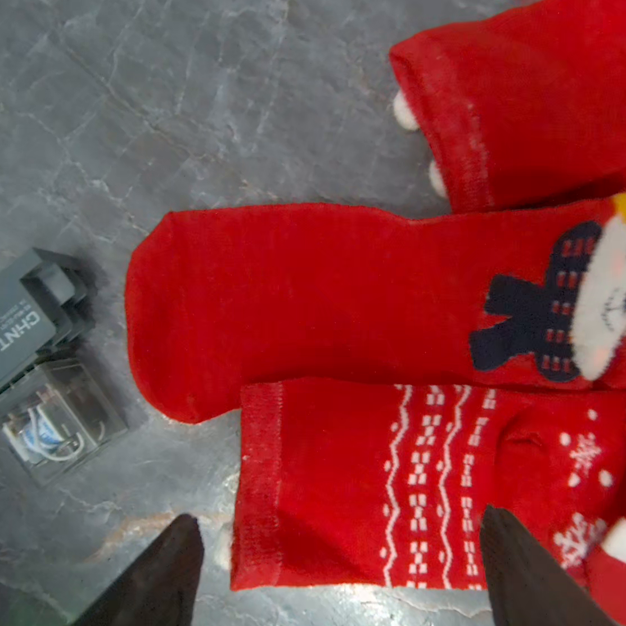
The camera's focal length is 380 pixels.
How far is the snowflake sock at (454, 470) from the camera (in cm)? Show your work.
Real size ~ 7.9 cm
Opposite edges: (454, 386), (454, 588)
Size in the image = 588 - 386 = 202 px
Depth = focal length * real size / size in the image = 380 * 7.9 / 202 = 14.9 cm
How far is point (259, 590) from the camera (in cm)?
16.1
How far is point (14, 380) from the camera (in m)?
0.14
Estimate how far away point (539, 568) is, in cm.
7.3
